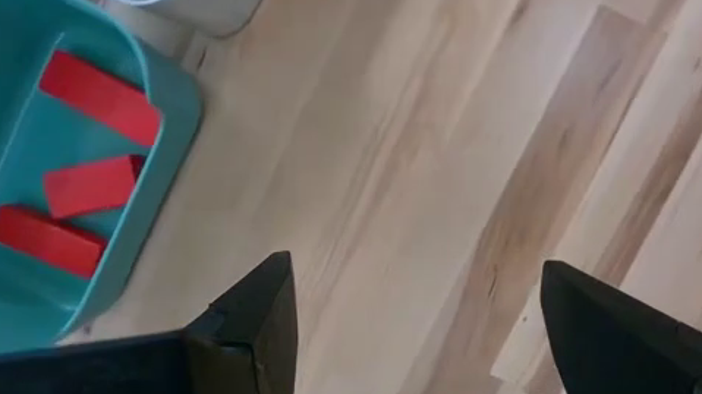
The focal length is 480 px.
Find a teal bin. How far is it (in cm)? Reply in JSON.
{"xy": [16, 300], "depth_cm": 30.5}
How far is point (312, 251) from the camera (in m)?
0.298
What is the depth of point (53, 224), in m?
0.299
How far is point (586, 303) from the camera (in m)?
0.085
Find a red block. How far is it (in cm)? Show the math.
Pixel: (81, 85)
Edges: (92, 118), (114, 78)
Apparent span = √((114 - 92)² + (118 - 78)²) = 46 px
Real span ≈ 2.9 cm
Distance from the camera = focal length · real span / apparent span = 480 · 2.9 / 46 = 30.3 cm
